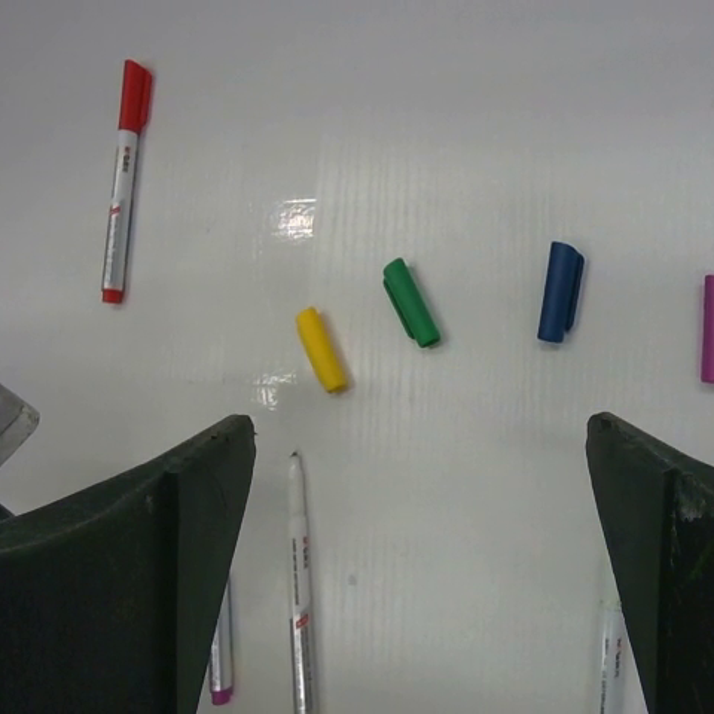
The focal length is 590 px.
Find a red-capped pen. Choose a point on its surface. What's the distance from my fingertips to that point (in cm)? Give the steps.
Where the fingertips would meet: pixel (418, 427), depth: about 15.0 cm
Red-capped pen: pixel (122, 179), depth: about 33.2 cm
Forward = object depth - fingertip depth = 33.2 - 15.0 = 18.2 cm
Right of the fingertips: about -17.1 cm
Down from the fingertips: about -12.2 cm
Distance = sqrt(forward^2 + right^2 + down^2) = sqrt(18.2^2 + (-17.1)^2 + (-12.2)^2) = 27.8 cm
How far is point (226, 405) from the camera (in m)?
0.305
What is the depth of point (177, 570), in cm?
10.4
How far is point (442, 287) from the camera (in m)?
0.270
